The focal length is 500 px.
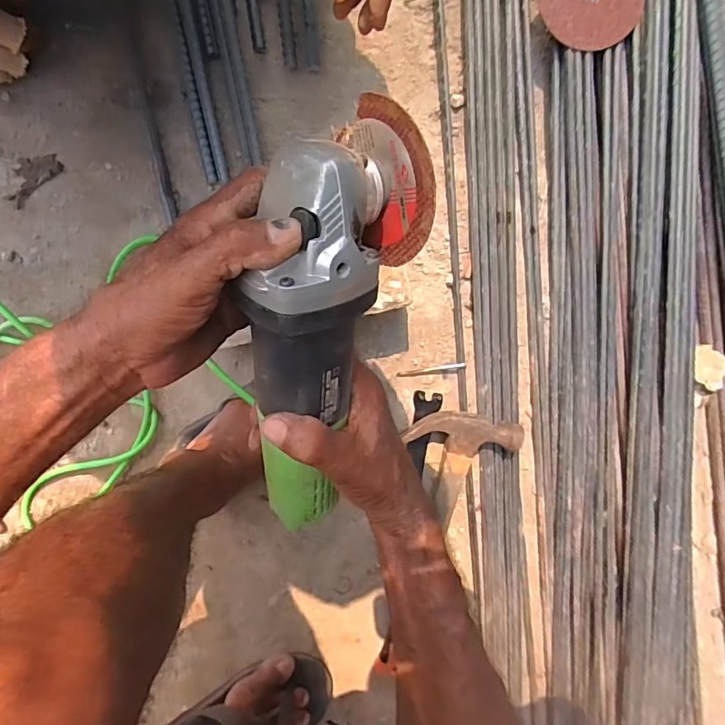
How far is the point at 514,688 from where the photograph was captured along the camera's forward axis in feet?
2.16

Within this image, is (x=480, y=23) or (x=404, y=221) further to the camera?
(x=480, y=23)

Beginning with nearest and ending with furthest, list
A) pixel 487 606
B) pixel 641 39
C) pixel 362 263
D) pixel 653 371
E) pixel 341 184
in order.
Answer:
pixel 341 184 < pixel 362 263 < pixel 641 39 < pixel 653 371 < pixel 487 606

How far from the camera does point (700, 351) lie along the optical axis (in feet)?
1.90

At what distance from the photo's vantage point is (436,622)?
1.112 ft

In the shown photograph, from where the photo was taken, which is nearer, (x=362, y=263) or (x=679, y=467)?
(x=362, y=263)

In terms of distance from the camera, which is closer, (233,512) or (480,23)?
(480,23)

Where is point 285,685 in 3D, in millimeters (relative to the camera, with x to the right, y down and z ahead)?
(-91, 374, 606)

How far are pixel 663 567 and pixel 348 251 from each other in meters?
0.59

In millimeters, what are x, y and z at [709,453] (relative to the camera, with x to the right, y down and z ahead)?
(413, 106, 622)

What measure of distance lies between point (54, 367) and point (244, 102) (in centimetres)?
36.6

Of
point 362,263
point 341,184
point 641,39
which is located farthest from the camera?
point 641,39

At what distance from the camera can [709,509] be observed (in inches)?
25.33

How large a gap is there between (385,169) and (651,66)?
397 millimetres

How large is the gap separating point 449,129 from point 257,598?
1.881 ft

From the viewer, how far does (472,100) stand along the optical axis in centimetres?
49.9

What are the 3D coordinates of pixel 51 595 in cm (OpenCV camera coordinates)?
(-11.1, 8.3, 18.0)

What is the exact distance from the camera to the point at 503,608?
63.3 cm

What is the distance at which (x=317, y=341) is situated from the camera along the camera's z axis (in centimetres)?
26.9

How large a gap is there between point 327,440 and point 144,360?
0.11 m

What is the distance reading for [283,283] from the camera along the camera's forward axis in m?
0.24

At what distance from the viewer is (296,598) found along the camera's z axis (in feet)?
2.01

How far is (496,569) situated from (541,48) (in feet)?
1.92
